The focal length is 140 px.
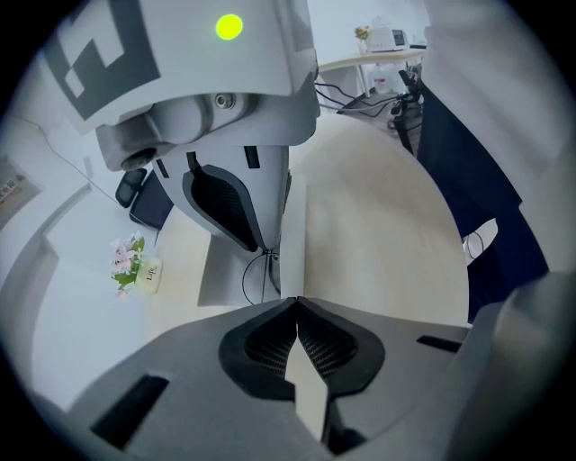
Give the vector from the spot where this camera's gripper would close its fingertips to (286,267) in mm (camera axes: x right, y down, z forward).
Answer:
(-12, -18, 16)

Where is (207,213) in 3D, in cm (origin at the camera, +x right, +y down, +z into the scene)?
(-7.5, -1.4, 11.0)

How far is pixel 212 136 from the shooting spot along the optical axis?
0.204 feet

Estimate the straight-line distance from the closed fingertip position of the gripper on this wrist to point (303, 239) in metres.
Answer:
0.052

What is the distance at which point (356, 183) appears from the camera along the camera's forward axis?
5.57 inches

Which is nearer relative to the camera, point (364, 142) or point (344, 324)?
point (344, 324)

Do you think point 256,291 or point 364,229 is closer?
point 364,229

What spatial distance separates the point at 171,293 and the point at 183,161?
13.62 inches

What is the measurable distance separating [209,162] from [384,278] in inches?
6.08

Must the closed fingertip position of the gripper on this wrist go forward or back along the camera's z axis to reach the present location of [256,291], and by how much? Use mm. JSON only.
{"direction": "forward", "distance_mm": 34}

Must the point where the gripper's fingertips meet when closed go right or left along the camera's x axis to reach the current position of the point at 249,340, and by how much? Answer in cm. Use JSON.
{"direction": "left", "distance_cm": 2.2}

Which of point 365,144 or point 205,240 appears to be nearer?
point 365,144

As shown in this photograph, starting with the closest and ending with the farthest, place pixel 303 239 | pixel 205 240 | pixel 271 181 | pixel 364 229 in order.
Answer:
pixel 271 181 → pixel 364 229 → pixel 303 239 → pixel 205 240

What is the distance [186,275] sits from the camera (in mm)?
238

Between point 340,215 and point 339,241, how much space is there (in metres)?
0.029

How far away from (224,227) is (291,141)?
0.309 ft

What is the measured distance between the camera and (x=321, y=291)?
113 mm

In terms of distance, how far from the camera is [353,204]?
0.437 ft

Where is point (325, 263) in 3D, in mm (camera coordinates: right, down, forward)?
(32, 31, 122)

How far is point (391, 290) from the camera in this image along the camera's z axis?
0.087m

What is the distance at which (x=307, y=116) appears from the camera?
0.053m

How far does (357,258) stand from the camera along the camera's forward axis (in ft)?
0.361

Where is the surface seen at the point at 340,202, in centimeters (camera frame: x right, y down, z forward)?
(5.4, -3.0, 14.2)

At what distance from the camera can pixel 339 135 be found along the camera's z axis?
0.626 ft

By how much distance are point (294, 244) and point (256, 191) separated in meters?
0.066

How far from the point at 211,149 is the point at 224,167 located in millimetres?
15

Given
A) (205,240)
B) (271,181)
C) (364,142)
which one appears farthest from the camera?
(205,240)
